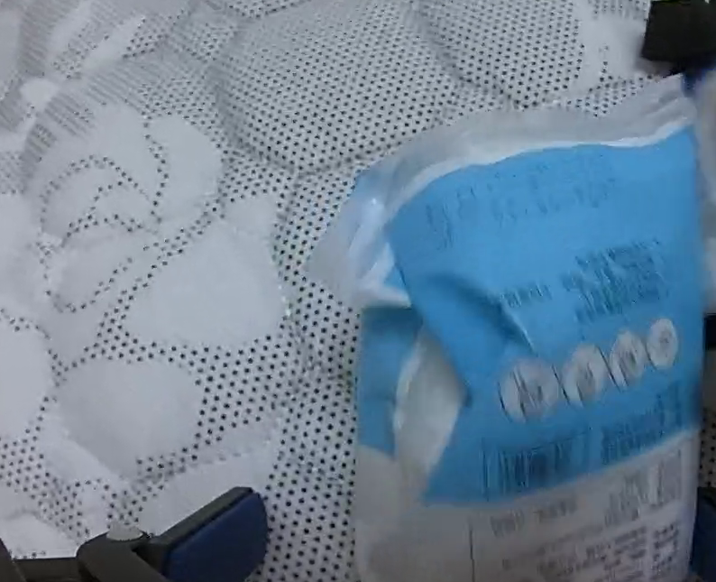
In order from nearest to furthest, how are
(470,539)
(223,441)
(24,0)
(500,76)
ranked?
1. (470,539)
2. (223,441)
3. (500,76)
4. (24,0)

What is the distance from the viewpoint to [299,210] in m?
0.185

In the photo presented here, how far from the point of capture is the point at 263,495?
0.157 m

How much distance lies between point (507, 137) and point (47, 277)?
14.4cm

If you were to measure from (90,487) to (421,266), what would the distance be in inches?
4.59

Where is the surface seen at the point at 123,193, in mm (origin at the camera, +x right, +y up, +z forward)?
(-72, 30, 195)

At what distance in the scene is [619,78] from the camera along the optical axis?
19.3 cm

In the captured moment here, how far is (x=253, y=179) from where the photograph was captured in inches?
7.54

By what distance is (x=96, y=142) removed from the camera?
205mm

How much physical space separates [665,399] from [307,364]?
9.3 centimetres

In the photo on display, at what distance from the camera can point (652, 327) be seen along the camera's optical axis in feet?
0.313

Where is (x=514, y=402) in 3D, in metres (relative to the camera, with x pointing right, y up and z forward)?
(0.022, -0.016, 0.092)

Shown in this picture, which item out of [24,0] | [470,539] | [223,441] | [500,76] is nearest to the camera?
[470,539]

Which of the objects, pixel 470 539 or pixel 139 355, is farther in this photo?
pixel 139 355

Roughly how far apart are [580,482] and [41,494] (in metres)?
0.140

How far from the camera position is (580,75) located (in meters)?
0.194

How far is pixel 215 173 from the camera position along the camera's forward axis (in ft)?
0.636

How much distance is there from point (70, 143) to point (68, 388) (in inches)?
3.27

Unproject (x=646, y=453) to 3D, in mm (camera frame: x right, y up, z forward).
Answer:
(45, -25, 97)

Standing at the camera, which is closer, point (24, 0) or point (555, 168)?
point (555, 168)

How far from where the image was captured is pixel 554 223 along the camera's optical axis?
0.097m

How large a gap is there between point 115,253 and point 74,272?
1.4 centimetres
